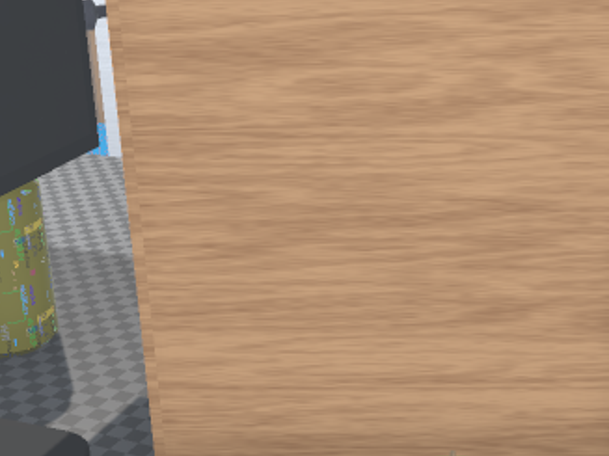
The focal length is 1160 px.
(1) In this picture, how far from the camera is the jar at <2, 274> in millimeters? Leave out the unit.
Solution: 779
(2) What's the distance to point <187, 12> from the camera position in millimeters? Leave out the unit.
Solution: 573
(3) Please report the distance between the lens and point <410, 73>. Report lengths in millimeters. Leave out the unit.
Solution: 576
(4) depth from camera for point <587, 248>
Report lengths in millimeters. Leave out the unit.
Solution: 603
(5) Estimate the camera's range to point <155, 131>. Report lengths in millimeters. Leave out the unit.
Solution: 596
